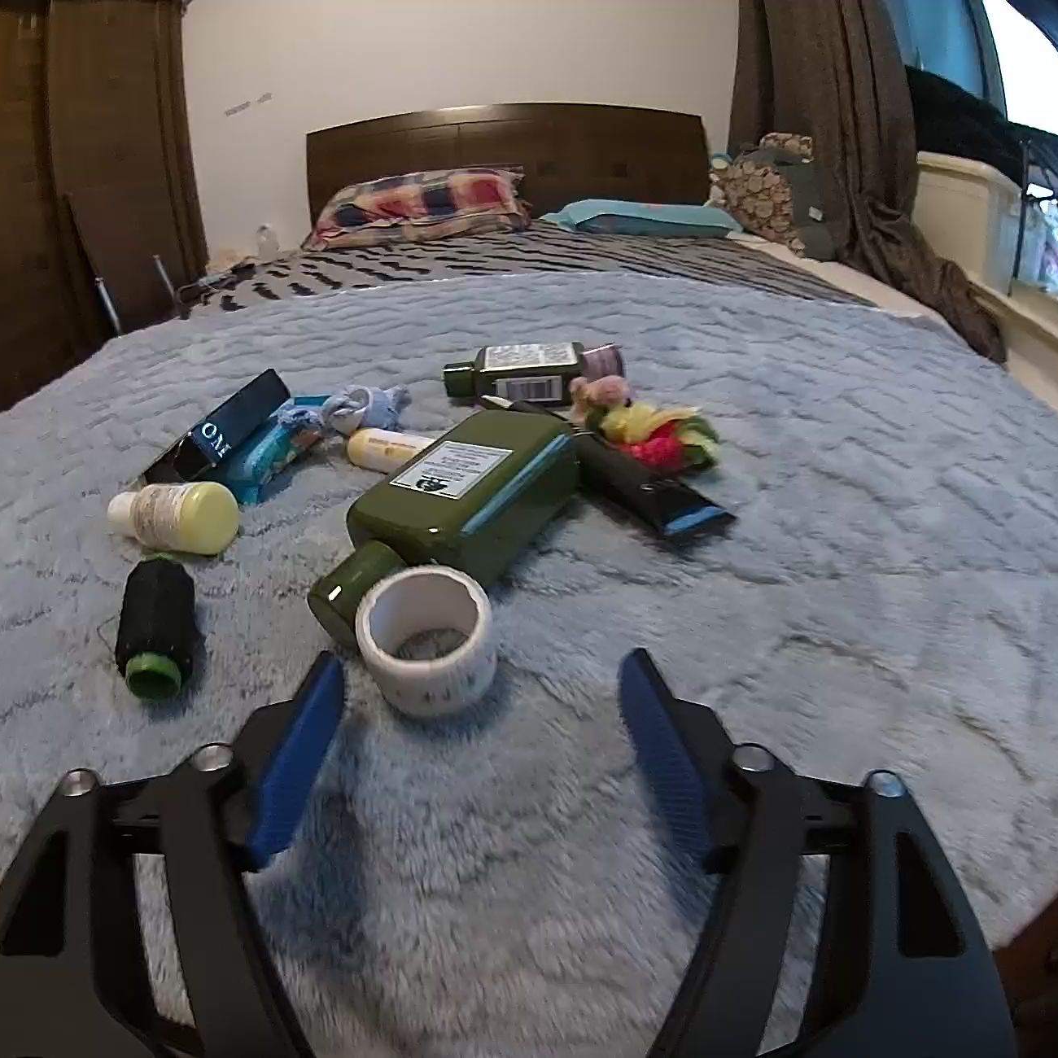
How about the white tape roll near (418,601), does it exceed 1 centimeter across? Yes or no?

yes

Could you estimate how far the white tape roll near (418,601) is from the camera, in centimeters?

13.2 centimeters

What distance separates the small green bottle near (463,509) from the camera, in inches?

5.8 inches

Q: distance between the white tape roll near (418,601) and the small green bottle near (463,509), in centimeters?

3.1 centimeters

